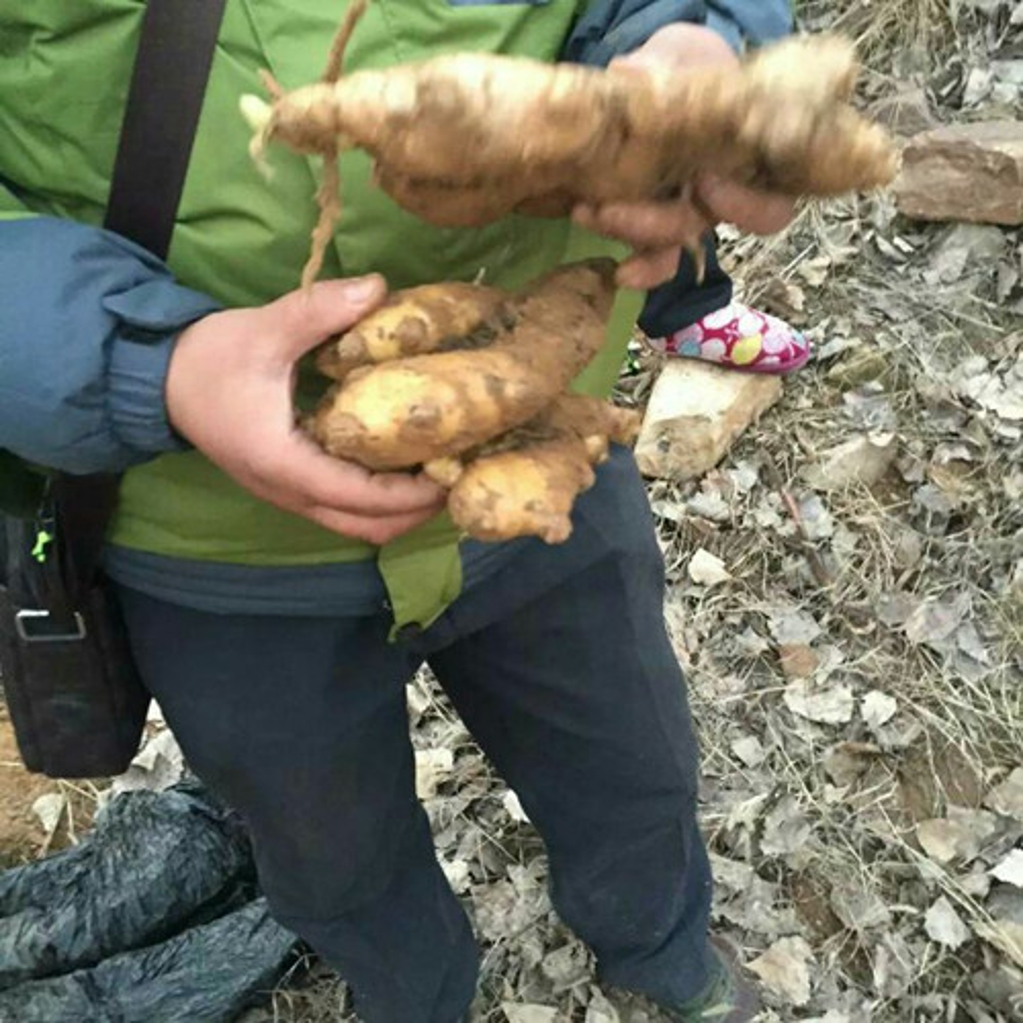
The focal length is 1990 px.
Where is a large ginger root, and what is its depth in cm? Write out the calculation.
Position in the image: (588, 129)
Opposite edges: (256, 142), (876, 129)
Span in the image = sqrt((876 - 256)^2 + (142 - 129)^2) = 620 px
Actual span: about 27.6 cm
Depth = focal length * actual span / span in the image = 1990 * 27.6 / 620 = 88.6 cm
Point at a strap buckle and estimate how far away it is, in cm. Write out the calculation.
Position in the image: (48, 627)
Opposite edges: (15, 623), (84, 631)
Span in the image = sqrt((84 - 15)^2 + (631 - 623)^2) = 69 px
Actual span: about 4.2 cm
Depth = focal length * actual span / span in the image = 1990 * 4.2 / 69 = 121.1 cm
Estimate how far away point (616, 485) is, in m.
1.26
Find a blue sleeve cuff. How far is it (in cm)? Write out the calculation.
Position in the image: (142, 397)
Opposite edges: (138, 342), (146, 455)
Span in the image = sqrt((146 - 138)^2 + (455 - 342)^2) = 113 px
Actual span: about 5.6 cm
Depth = focal length * actual span / span in the image = 1990 * 5.6 / 113 = 98.6 cm
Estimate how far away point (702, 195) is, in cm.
95.2
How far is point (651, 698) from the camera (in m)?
1.32
